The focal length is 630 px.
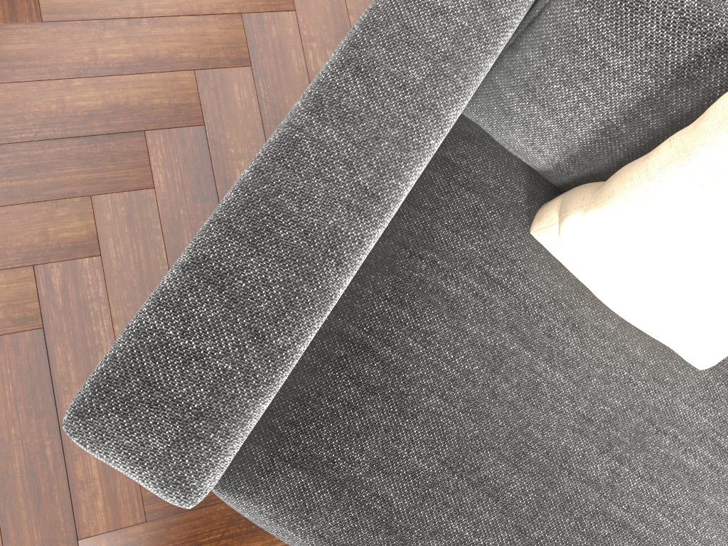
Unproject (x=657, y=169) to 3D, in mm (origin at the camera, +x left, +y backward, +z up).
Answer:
(-444, -953, 177)

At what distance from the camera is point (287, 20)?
1.55 meters

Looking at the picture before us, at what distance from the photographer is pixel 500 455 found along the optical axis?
114 cm

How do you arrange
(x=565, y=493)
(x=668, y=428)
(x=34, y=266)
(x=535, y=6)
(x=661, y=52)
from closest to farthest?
(x=661, y=52) < (x=535, y=6) < (x=565, y=493) < (x=668, y=428) < (x=34, y=266)

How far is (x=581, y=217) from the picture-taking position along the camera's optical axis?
3.59 feet

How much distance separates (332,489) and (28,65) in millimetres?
1115

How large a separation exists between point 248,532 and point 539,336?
754 millimetres

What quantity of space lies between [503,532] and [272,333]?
62 centimetres

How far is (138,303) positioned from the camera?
138cm

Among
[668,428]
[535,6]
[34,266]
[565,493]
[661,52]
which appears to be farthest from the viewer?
[34,266]

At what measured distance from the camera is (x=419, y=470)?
43.0 inches

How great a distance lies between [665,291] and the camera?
1146mm

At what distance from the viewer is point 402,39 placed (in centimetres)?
90

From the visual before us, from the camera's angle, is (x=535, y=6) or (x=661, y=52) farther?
(x=535, y=6)

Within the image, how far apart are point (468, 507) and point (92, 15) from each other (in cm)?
132

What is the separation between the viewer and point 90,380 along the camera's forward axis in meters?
0.75

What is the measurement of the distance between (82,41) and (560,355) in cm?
123

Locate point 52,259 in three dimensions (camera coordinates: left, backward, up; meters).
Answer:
(0.66, -1.34, 0.06)

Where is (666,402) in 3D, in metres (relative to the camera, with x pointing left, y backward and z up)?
(-0.60, -1.25, -0.23)

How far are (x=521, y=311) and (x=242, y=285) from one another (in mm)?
603

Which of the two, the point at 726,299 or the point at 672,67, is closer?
the point at 672,67

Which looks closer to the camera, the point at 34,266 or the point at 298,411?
the point at 298,411

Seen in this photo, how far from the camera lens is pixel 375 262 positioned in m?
1.15
